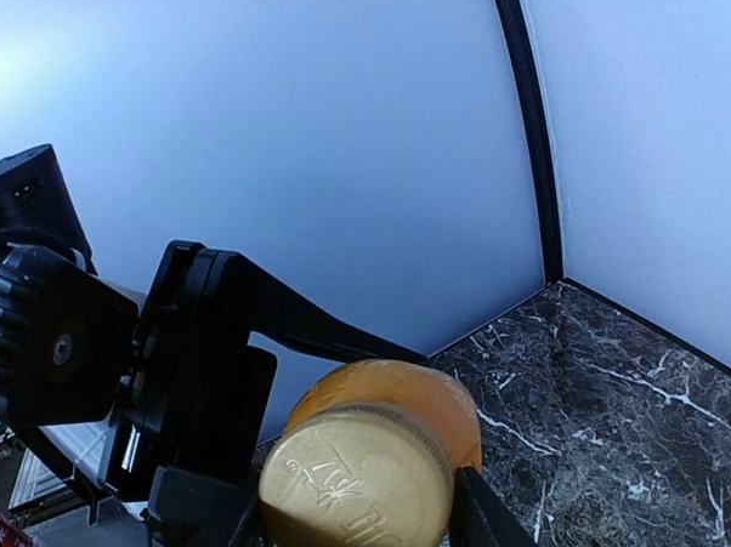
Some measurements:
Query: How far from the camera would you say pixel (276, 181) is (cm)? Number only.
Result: 54.7
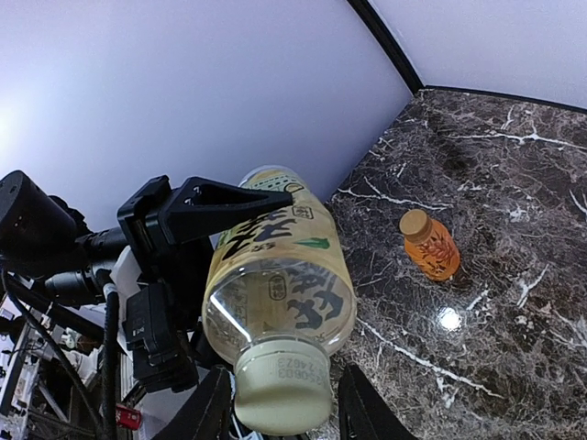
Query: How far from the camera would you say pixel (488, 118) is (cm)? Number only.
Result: 50.1
